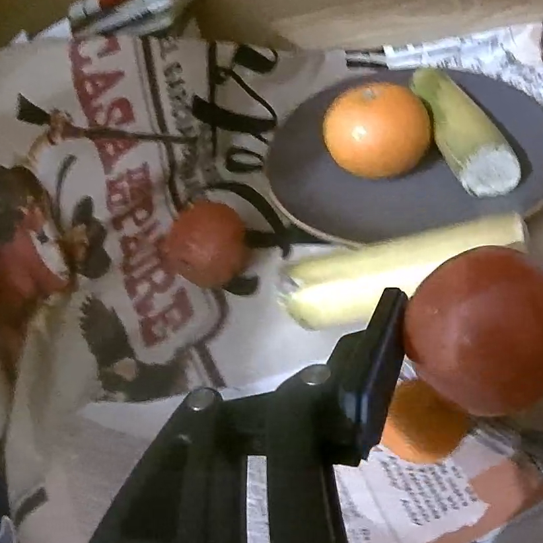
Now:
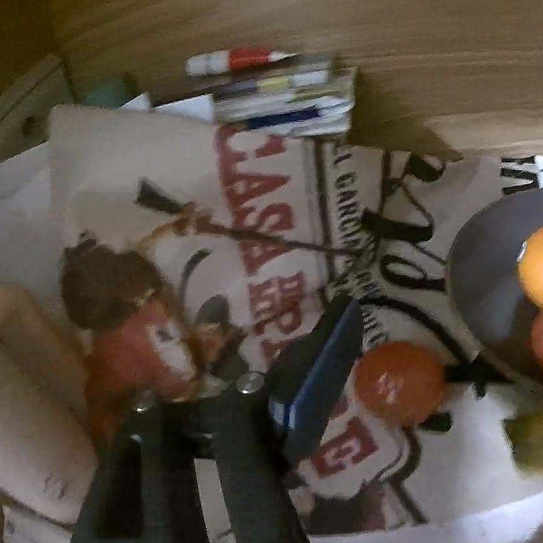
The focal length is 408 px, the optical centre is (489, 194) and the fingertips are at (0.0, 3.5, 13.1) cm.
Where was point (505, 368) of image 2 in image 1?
[311, 229]
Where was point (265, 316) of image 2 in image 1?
[120, 210]
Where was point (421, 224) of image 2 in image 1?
[265, 117]
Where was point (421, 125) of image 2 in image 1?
[267, 28]
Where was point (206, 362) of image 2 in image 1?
[77, 261]
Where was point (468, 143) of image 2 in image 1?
[314, 40]
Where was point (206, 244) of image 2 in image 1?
[72, 149]
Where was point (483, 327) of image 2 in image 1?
[293, 194]
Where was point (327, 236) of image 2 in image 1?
[162, 124]
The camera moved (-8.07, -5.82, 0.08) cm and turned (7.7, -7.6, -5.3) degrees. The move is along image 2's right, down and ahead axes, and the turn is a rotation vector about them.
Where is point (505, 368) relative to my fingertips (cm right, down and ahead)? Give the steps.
Match in image 1: (311, 229)
Lens distortion: too large to triangulate
Depth ≈ 19.8 cm
Right of the camera ≈ 0.8 cm
Down from the camera ≈ 9.0 cm
From the fingertips = (right, down, depth) − fingertips = (0.8, 9.0, 19.8) − (0.0, 3.5, 13.1) = (0.8, 5.5, 6.7) cm
Between the fingers? no
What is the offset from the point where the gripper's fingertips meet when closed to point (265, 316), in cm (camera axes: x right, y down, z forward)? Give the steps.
Match in image 1: (120, 210)
Lens distortion: too large to triangulate
Depth ≈ 21.1 cm
Right of the camera ≈ -13.5 cm
Down from the camera ≈ 7.4 cm
From the fingertips = (right, down, depth) − fingertips = (-13.5, 7.4, 21.1) − (0.0, 3.5, 13.1) = (-13.5, 3.9, 8.0) cm
Between the fingers? no
